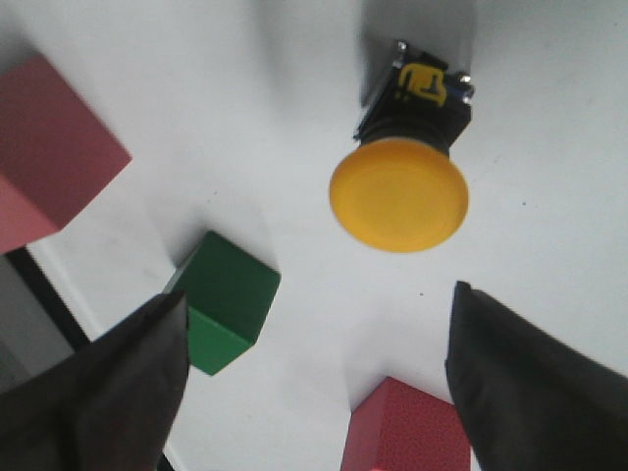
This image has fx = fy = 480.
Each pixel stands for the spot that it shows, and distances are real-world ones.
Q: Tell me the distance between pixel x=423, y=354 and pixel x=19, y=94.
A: ~9.4 inches
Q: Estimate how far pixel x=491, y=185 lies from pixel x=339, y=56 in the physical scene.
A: ~3.2 inches
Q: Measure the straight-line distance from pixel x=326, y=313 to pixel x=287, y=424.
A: ~5.9 inches
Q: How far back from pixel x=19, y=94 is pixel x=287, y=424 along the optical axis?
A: ~7.2 inches
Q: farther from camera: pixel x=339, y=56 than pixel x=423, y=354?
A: Nope
